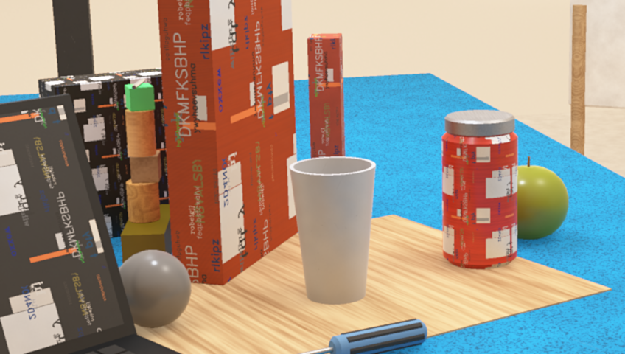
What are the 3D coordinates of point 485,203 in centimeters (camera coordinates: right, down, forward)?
(15.5, 2.4, 108.3)

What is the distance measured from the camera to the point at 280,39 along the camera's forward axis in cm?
117.6

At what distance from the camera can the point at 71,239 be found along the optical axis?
91.6 cm

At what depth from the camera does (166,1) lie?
3.406 feet

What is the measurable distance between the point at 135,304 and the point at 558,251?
1.412 feet

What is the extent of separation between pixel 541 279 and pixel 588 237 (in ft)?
0.497

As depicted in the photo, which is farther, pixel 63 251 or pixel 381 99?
pixel 381 99

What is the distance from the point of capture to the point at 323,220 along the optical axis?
99.7cm

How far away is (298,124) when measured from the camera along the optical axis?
6.153 ft

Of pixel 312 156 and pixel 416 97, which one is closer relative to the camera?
pixel 312 156

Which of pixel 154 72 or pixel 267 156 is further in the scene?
pixel 154 72

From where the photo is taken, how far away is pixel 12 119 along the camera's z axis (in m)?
0.909

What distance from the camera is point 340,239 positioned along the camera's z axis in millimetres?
1002

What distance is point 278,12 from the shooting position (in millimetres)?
1169

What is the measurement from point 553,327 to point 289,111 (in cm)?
37.9

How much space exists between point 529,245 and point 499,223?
102 mm

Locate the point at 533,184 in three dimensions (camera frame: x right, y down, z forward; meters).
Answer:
(0.214, 0.007, 1.166)
